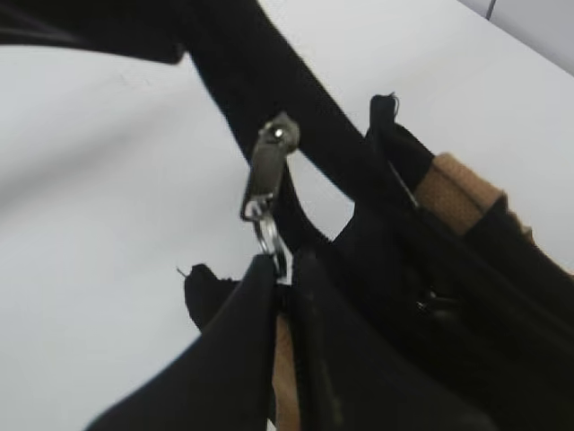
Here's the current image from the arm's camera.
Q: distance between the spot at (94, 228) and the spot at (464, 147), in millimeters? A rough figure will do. 327 millimeters.
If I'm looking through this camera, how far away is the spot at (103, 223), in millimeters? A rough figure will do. 389 millimeters.
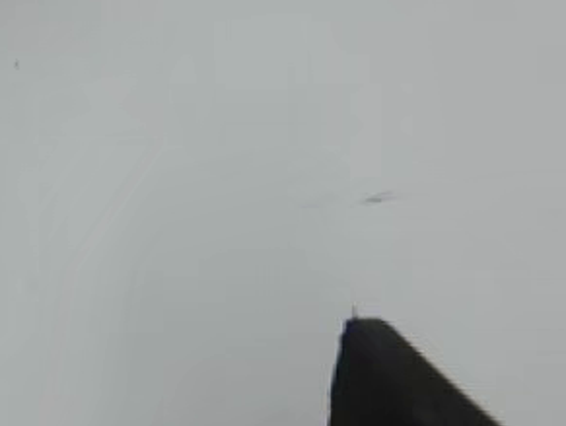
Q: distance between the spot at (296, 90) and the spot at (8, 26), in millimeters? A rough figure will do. 129 millimeters.
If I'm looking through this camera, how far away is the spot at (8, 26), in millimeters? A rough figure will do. 406 millimeters.
